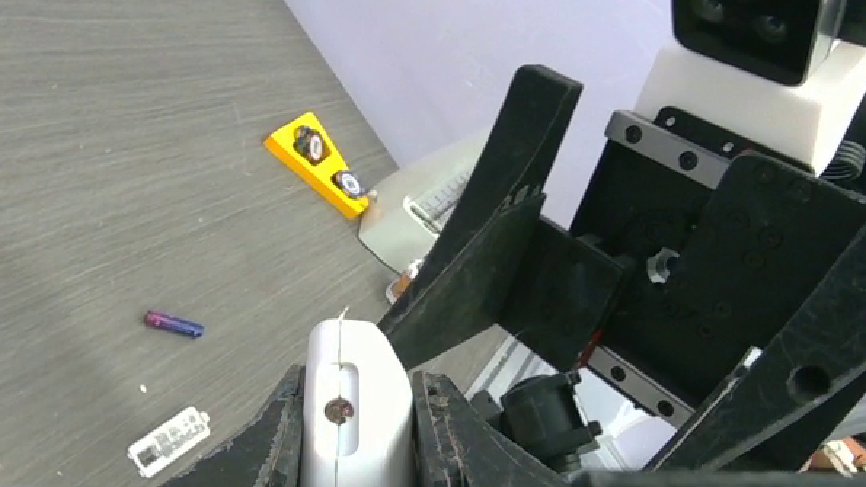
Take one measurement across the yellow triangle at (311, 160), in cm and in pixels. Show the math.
True size ~ 12.3 cm
Opposite edges: (286, 125), (352, 216)
Size in pixels = sqrt((352 - 286)**2 + (216 - 125)**2) = 112 px
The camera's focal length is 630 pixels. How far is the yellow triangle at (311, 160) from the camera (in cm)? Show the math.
Distance = focal length * true size / size in pixels = 630 * 12.3 / 112 = 69.2 cm
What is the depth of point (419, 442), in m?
0.111
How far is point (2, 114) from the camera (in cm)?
45.6
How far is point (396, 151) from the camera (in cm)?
86.4
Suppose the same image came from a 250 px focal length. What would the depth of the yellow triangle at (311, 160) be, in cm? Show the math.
Distance = focal length * true size / size in pixels = 250 * 12.3 / 112 = 27.5 cm
